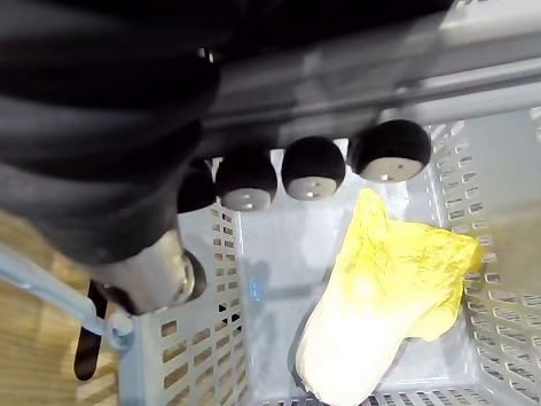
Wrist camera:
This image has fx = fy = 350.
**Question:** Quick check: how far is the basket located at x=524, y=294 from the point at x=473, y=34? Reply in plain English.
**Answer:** In the real scene, the basket located at x=524, y=294 and the point at x=473, y=34 are separated by 24.3cm, point to point.

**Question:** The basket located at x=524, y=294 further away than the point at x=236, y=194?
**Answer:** yes

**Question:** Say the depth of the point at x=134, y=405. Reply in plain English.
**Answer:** The point at x=134, y=405 appears at a camera distance of 17.7cm.

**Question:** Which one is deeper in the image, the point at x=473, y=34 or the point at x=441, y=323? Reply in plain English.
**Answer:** Of the point at x=441, y=323 and the point at x=473, y=34, the more remote from the camera is the point at x=441, y=323.

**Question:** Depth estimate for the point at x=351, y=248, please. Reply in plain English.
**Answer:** Measured from the camera, the point at x=351, y=248 is 29.7cm away.

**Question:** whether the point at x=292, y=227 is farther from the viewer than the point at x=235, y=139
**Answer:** yes

